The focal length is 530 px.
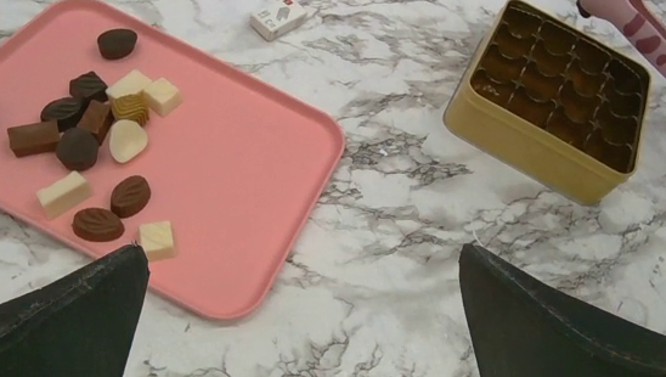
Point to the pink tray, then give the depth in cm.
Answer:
(257,159), 46.4 cm

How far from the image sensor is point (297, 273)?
1.382ft

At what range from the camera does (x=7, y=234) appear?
0.382 meters

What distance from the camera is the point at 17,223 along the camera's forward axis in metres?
0.388

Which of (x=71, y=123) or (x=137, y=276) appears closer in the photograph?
(x=137, y=276)

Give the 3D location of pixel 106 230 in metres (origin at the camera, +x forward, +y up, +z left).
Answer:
(0.387, -0.031, 0.168)

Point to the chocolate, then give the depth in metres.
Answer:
[77,148], 0.406 metres

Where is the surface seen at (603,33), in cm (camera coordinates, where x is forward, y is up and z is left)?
(70.6, 20.8, -36.3)

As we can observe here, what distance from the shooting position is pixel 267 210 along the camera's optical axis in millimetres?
441

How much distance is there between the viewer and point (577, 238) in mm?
510

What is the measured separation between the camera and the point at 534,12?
23.47 inches

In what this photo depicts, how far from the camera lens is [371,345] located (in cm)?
40.6

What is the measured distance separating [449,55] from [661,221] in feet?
0.942

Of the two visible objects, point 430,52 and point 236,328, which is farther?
point 430,52

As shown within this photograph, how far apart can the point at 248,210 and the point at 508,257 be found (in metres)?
0.238

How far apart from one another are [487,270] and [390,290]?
315 millimetres

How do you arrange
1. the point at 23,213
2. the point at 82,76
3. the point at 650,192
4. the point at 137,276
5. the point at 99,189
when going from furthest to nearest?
1. the point at 650,192
2. the point at 82,76
3. the point at 99,189
4. the point at 23,213
5. the point at 137,276

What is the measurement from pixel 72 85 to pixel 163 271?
0.185 meters

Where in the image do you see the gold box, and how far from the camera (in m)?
(536,153), 0.514 m

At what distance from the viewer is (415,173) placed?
1.650 ft
